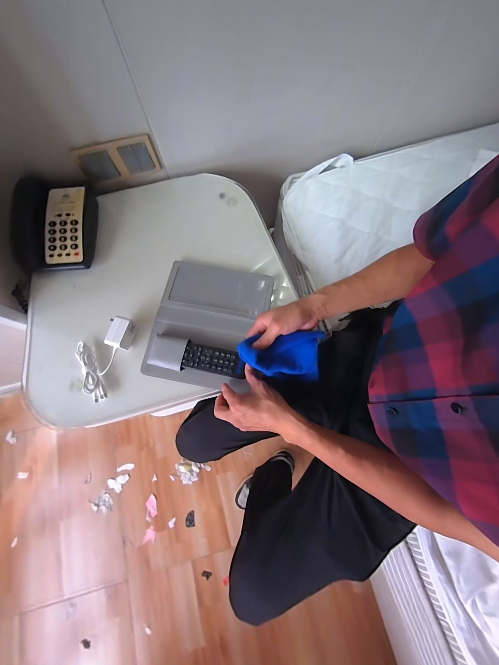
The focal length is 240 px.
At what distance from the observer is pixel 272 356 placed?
414 mm

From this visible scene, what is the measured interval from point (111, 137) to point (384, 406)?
736 millimetres

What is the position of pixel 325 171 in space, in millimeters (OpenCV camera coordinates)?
(214, -455, 680)

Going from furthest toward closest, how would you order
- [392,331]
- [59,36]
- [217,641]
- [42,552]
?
1. [42,552]
2. [217,641]
3. [59,36]
4. [392,331]

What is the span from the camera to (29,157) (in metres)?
0.49

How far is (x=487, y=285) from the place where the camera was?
23.3 centimetres

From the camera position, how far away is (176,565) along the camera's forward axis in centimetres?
87.1

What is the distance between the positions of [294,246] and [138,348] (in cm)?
46.4

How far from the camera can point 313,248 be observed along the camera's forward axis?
625mm

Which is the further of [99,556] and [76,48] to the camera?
[99,556]

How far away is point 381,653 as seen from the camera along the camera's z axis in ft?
2.79

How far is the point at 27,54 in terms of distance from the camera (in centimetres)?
39.0

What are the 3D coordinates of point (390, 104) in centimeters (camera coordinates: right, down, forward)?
(37.8, -61.2, 64.7)

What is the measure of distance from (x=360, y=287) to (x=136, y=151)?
579 mm

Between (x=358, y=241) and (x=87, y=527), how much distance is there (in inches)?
52.79

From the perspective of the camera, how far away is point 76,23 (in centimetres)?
37.5

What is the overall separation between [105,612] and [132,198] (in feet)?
4.48

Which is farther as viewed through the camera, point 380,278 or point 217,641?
point 217,641

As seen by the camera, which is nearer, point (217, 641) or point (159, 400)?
point (159, 400)

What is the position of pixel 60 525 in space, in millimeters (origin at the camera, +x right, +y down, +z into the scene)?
(-715, 731, 911)

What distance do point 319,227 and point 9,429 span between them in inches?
55.89

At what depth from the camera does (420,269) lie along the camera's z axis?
388mm

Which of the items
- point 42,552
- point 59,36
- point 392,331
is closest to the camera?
point 392,331
